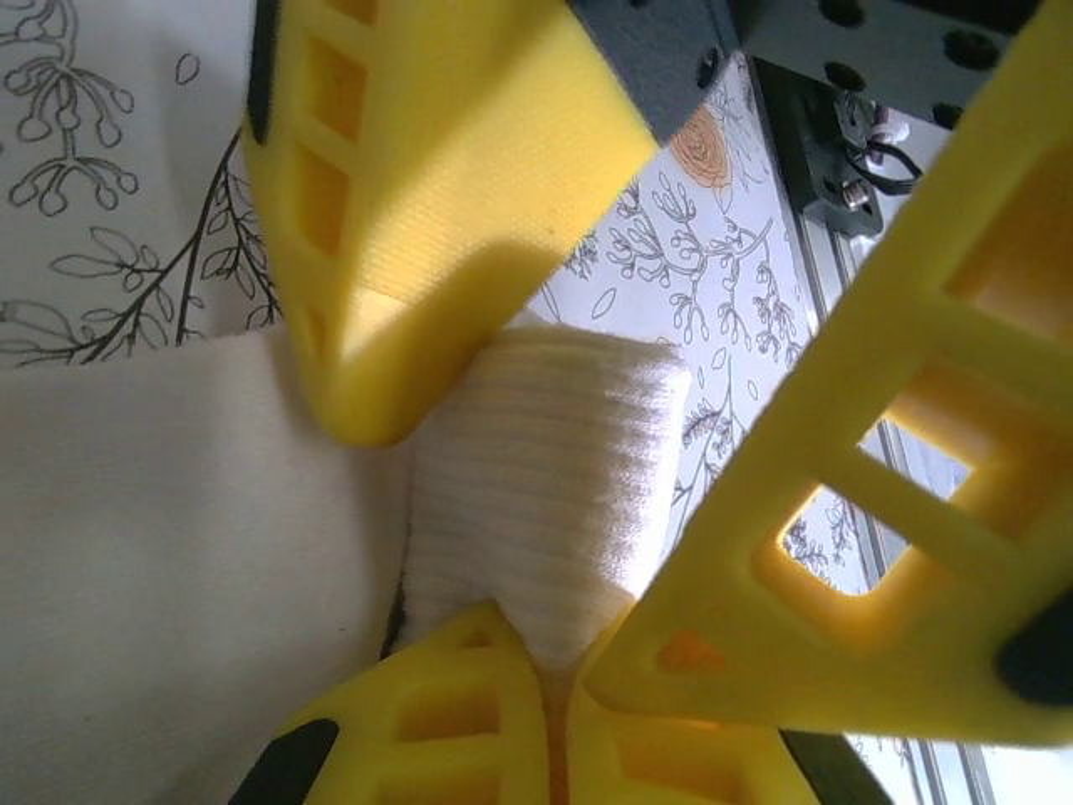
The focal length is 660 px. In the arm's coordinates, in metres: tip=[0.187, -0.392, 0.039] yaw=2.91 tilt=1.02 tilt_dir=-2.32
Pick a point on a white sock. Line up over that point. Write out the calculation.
White sock: at (545, 487)
Spot straight below the gripper: (462, 647)
Gap right in the picture ~ -0.012 m, after correcting for the viewing angle (in raw pixels, the point is right of the landing spot)
Gap up in the picture ~ 0.018 m
Picture right, in the arm's axes = (cos(yaw), sin(yaw)) = (cos(2.91), sin(2.91)) = (-0.973, 0.230)
Picture up, in the arm's axes = (-sin(yaw), cos(yaw)) = (-0.230, -0.973)
Move = gap right * picture right + gap up * picture up = -0.012 * (-0.973, 0.230) + 0.018 * (-0.230, -0.973) = (0.008, -0.020) m
Target = tip + move = (0.187, -0.392) + (0.008, -0.020) = (0.195, -0.412) m
Length of the move = sqrt(0.008**2 + (-0.020)**2) = 0.022 m
Lined up to begin with (within 0.02 m)? 0.022 >= 0.02, so no
